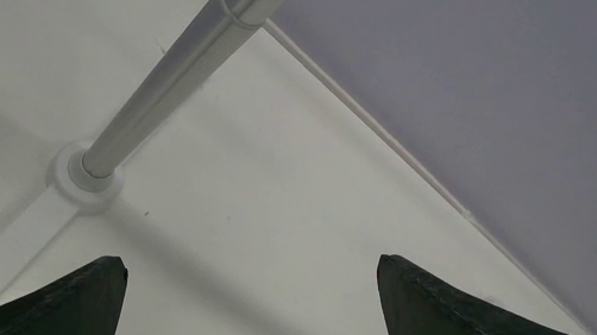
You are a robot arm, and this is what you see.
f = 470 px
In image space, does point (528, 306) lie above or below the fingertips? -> Below.
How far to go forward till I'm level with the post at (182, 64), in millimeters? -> 111 millimeters.
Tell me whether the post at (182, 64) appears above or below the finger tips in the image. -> Above.
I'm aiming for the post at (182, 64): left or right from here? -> Left.
